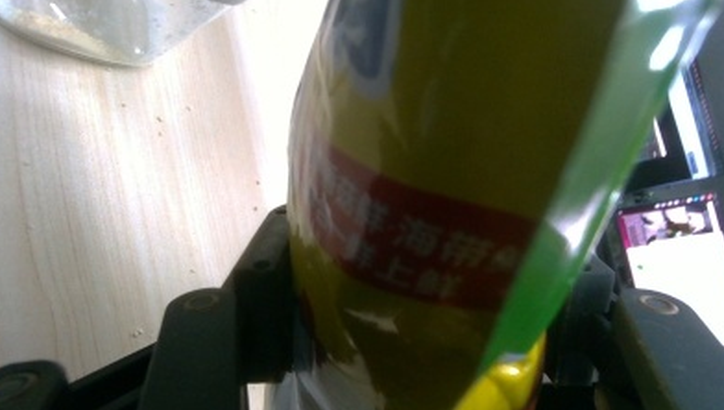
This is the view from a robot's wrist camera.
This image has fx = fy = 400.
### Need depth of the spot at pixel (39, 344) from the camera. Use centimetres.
13.8 centimetres

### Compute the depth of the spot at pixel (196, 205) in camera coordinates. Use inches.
7.9 inches

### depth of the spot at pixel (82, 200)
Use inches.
6.2 inches

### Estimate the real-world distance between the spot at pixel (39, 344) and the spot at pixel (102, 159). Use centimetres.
7.3 centimetres

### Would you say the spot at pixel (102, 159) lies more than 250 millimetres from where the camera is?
No

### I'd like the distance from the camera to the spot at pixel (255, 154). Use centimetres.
24.3 centimetres

